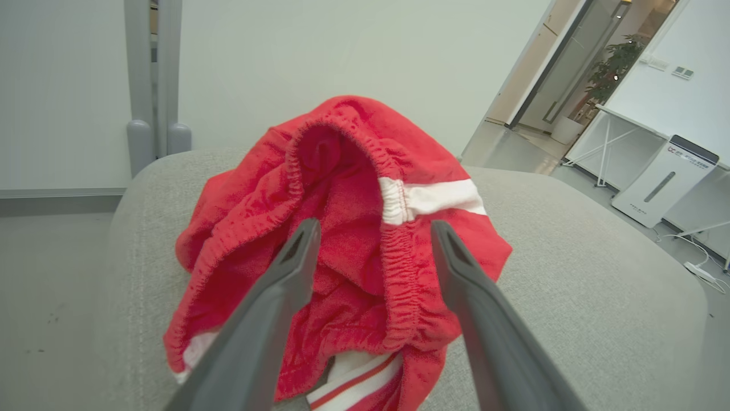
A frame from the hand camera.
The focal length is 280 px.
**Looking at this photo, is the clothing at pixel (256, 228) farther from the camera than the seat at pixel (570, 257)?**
No

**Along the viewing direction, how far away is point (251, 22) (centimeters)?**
50.7 centimeters from the camera.

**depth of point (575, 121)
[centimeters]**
402.1 centimeters.

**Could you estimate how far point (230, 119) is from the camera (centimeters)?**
Estimated at 59.8 centimeters.

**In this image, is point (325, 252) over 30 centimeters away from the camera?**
No

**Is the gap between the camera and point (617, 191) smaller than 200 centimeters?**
No

